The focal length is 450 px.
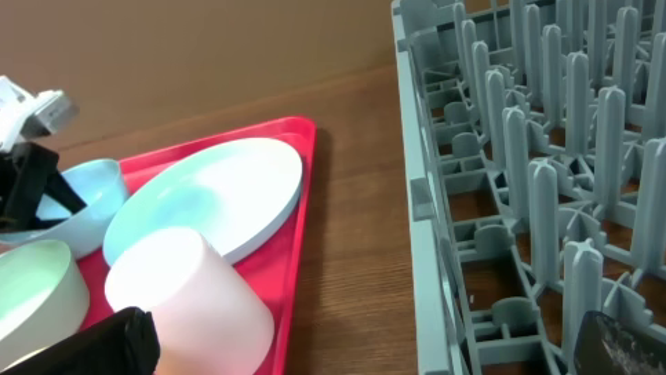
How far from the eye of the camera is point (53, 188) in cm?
40.6

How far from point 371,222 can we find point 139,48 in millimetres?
427

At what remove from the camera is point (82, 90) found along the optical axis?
0.64 meters

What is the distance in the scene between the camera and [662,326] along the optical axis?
21.5 cm

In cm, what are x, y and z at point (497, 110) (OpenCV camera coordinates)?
(10.9, -5.1, 28.7)

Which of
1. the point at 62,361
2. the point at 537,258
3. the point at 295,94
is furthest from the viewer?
the point at 295,94

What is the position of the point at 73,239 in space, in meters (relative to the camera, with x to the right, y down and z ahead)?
(-0.227, 0.045, 0.410)

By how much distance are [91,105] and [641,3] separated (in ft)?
2.25

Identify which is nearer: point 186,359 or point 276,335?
point 186,359

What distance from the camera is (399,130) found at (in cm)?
44.0

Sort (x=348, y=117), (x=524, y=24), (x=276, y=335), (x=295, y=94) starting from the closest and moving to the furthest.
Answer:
(x=276, y=335), (x=524, y=24), (x=348, y=117), (x=295, y=94)

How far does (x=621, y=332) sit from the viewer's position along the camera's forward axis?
78mm

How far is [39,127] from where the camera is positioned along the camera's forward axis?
391 millimetres

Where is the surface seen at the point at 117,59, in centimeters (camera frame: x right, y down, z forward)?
(-28.4, -17.0, 60.3)

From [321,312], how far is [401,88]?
6.04 inches

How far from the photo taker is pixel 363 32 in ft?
1.82

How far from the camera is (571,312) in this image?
0.17 m

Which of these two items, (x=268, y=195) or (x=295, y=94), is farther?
(x=295, y=94)

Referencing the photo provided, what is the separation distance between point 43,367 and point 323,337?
0.730 ft

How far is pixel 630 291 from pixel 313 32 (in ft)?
1.53

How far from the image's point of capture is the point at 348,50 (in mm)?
570

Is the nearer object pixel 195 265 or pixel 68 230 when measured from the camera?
pixel 195 265

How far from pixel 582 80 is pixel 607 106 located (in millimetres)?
53
